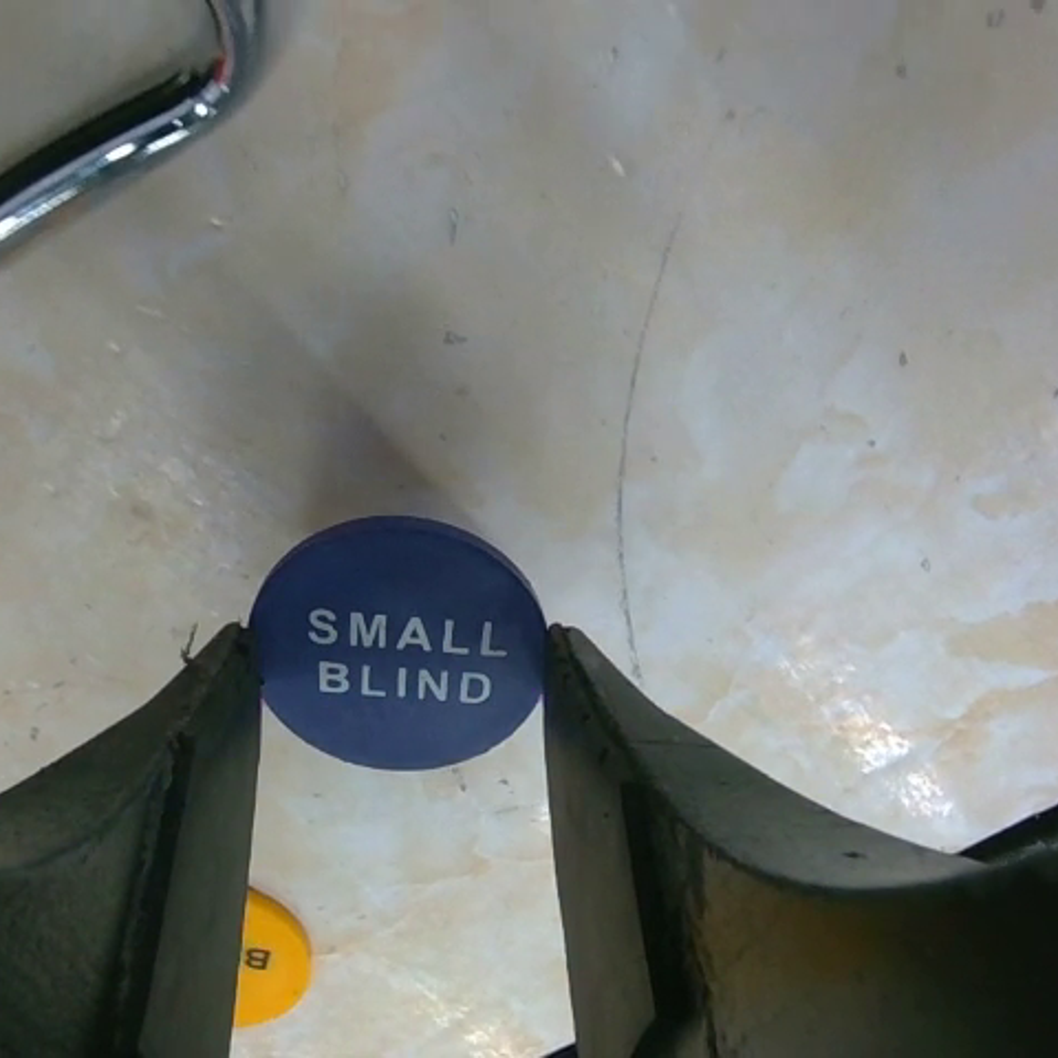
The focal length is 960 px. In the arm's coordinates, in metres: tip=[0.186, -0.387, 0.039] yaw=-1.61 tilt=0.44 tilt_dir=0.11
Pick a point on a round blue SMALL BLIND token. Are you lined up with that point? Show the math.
Round blue SMALL BLIND token: pixel (400, 622)
Going straight down, the gripper lands at: (405, 652)
Error right in the picture ≈ 0.000 m
Error up in the picture ≈ 0.008 m
Picture right, in the arm's axes = (cos(yaw), sin(yaw)) = (cos(-1.61), sin(-1.61)) = (-0.039, -0.999)
Picture up, in the arm's axes = (-sin(yaw), cos(yaw)) = (0.999, -0.039)
Move = error right × picture right + error up × picture up = 0.000 × (-0.039, -0.999) + 0.008 × (0.999, -0.039) = (0.008, 0.000) m
Goal = tip + move = (0.186, -0.387) + (0.008, 0.000) = (0.194, -0.387) m
Distance to move = √(0.008² + 0.000²) = 0.008 m
Lined up (within 0.02 m)? 0.008 < 0.02, so yes
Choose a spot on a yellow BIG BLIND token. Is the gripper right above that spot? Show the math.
Yellow BIG BLIND token: pixel (276, 948)
Going straight down, the gripper lands at: (405, 652)
Error right in the picture ≈ -0.030 m
Error up in the picture ≈ -0.098 m
Picture right, in the arm's axes = (cos(yaw), sin(yaw)) = (cos(-1.61), sin(-1.61)) = (-0.039, -0.999)
Picture up, in the arm's axes = (-sin(yaw), cos(yaw)) = (0.999, -0.039)
Move = error right × picture right + error up × picture up = -0.030 × (-0.039, -0.999) + (-0.098) × (0.999, -0.039) = (-0.097, 0.034) m
Goal = tip + move = (0.186, -0.387) + (-0.097, 0.034) = (0.089, -0.353) m
Distance to move = √((-0.097)² + 0.034²) = 0.103 m
Lined up (within 0.02 m)? 0.103 ≥ 0.02, so no
